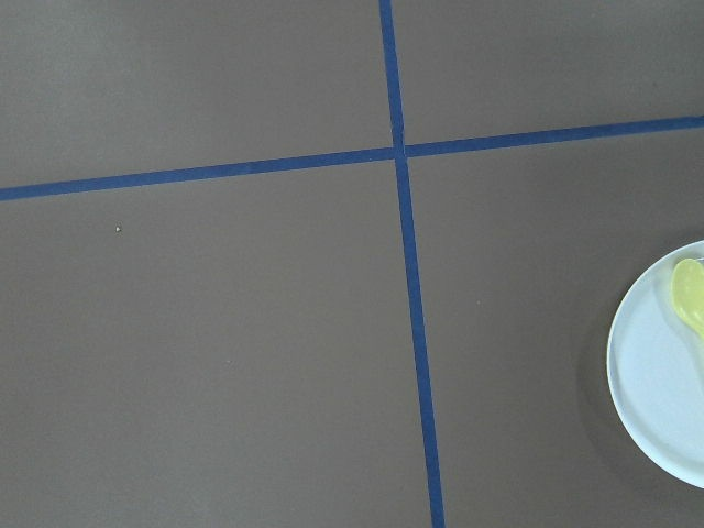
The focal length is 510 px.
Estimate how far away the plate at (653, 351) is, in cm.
38.3
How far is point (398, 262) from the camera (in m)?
0.402
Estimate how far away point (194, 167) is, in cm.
41.2
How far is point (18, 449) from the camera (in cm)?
40.4
